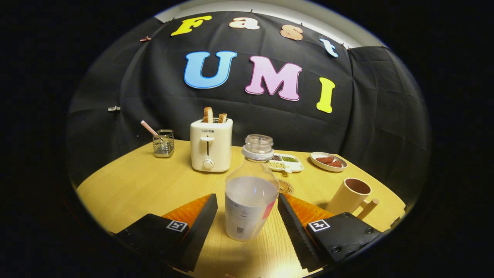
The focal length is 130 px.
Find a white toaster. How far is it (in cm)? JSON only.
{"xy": [211, 145], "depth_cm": 33.2}
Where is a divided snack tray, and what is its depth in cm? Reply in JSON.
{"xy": [286, 161], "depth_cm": 49.6}
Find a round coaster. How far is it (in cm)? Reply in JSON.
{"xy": [286, 187], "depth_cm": 33.6}
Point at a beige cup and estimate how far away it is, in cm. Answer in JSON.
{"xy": [351, 195], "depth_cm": 16.4}
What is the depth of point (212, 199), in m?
0.125
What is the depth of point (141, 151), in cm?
40.4
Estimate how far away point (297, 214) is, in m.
0.088
